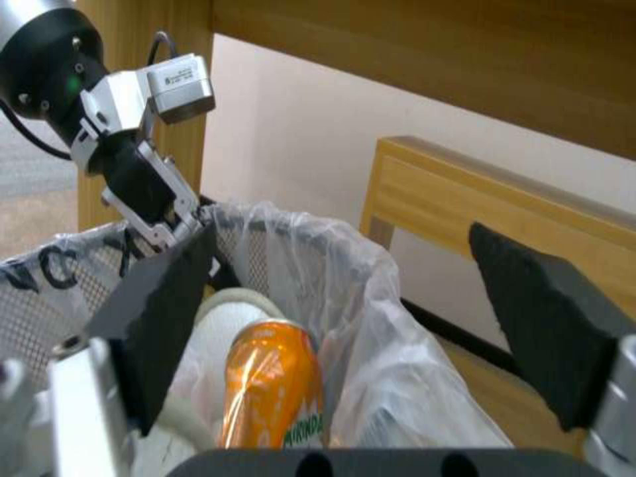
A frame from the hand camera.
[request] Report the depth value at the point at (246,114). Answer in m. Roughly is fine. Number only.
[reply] 1.32
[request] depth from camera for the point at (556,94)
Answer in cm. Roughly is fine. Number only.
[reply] 65
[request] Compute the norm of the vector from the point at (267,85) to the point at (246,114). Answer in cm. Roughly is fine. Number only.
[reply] 13
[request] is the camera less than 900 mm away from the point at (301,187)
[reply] No
